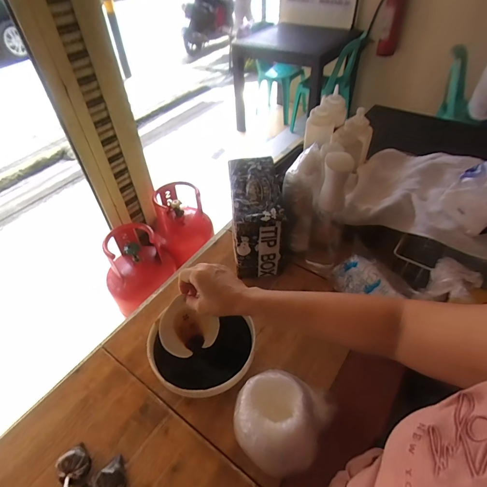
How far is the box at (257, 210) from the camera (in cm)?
75.4
